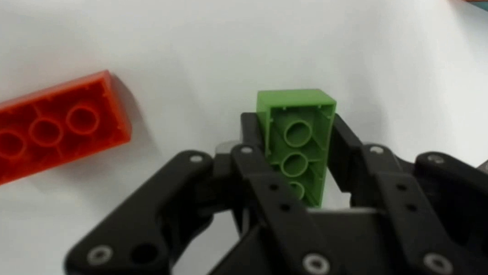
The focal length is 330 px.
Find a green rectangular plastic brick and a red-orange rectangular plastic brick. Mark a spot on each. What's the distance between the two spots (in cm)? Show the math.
Green rectangular plastic brick: at (301, 150), depth ~ 15.9 cm
Red-orange rectangular plastic brick: at (44, 130), depth ~ 14.9 cm
Offset across the image ~ 11.7 cm
Depth offset = 15.9 - 14.9 = 1.0 cm
Straight-line distance = sqrt(offset across the image**2 + depth offset**2) = sqrt(11.7**2 + 1.0**2) = 11.7 cm
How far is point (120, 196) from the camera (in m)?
0.190
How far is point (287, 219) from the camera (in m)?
0.082
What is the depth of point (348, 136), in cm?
14.3
